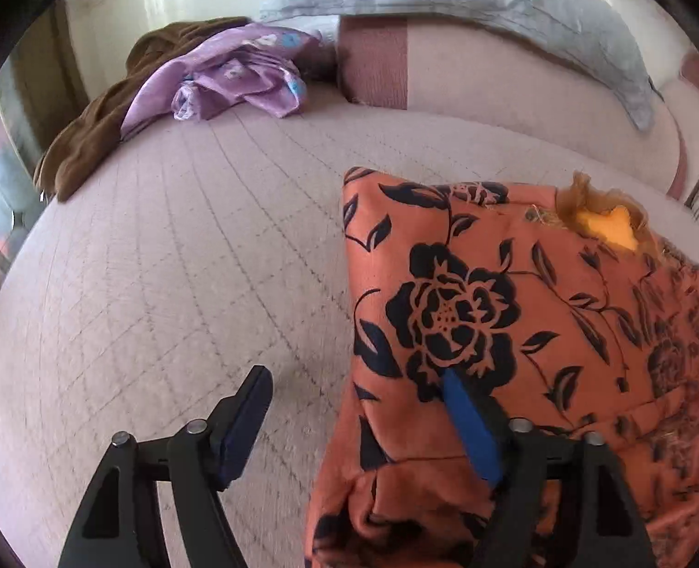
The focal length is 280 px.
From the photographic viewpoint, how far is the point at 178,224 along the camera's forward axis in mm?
198

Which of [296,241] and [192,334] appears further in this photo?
[296,241]

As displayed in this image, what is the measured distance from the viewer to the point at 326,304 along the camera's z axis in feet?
0.50

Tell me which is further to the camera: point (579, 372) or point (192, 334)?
point (192, 334)

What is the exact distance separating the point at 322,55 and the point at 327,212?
0.29 metres

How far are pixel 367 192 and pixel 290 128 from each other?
0.668ft

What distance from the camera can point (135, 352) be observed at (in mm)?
129

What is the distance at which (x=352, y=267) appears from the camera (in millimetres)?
132

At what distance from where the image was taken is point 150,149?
291 millimetres

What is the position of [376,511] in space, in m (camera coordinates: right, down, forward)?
(0.008, 0.072, 0.069)

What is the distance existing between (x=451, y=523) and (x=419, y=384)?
57 millimetres

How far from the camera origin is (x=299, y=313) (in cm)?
15.0

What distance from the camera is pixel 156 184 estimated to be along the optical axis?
239mm

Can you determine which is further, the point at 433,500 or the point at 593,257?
the point at 593,257

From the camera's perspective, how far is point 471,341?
11.4 cm

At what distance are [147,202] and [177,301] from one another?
0.15 metres

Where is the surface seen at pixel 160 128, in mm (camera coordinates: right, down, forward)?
(-296, -246, 324)

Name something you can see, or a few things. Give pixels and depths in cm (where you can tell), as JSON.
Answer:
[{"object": "purple cloth", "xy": [236, 76], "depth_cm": 25.7}, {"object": "brown cloth", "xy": [93, 131]}, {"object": "orange floral garment", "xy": [517, 302], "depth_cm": 12.5}, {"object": "bare pink quilted bed", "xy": [171, 279], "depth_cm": 16.2}]
